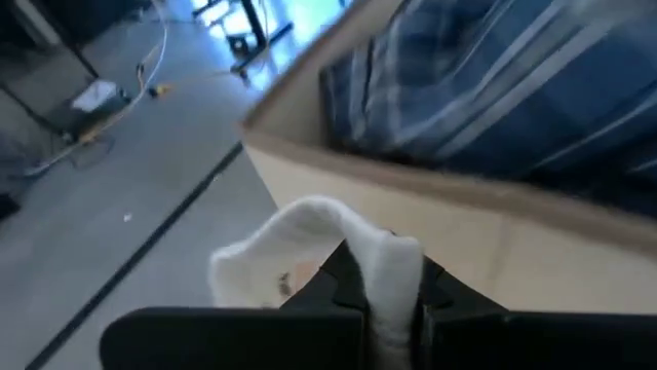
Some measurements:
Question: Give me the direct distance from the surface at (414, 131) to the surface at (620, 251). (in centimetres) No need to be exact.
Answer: ~10 cm

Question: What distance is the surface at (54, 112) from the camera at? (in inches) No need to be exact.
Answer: That's 95 in.

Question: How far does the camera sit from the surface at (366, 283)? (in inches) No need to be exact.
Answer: Roughly 3 in.

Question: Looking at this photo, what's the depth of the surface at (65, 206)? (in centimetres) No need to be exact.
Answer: The depth is 184 cm.

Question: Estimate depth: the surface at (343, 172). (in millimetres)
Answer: The camera is 155 mm from the surface at (343, 172).

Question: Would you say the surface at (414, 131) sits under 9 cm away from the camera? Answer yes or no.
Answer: No

